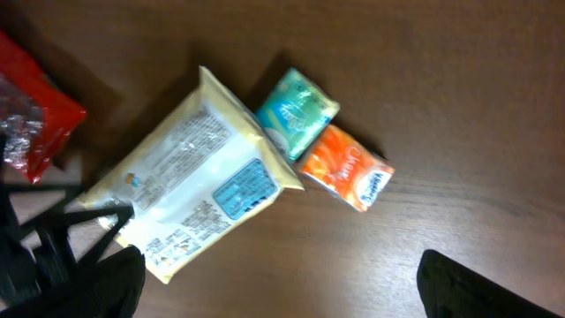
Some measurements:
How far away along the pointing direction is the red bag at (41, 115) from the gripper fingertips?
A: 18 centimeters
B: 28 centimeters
A: 18 centimeters
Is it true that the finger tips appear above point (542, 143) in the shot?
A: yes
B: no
B: no
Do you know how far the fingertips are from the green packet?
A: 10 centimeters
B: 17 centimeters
B: 17 centimeters
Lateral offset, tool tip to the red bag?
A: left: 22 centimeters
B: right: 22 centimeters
A: left: 22 centimeters
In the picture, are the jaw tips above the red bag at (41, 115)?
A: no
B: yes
A: no
